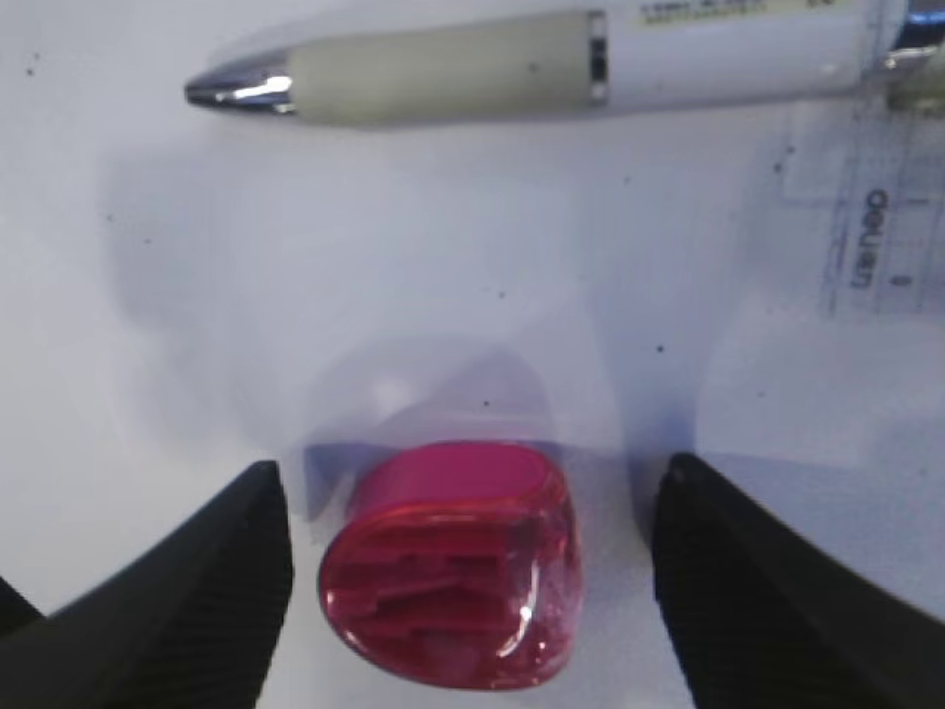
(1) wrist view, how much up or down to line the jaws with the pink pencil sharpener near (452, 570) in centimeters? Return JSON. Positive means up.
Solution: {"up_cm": -0.6}
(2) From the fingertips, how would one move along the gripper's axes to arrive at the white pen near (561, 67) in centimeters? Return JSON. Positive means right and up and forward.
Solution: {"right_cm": 1.2, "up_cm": 6.5, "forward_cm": -0.6}
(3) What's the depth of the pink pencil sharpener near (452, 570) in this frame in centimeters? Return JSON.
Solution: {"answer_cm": 11.0}
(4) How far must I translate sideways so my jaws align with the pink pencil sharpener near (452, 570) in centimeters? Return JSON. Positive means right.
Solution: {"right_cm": -0.3}
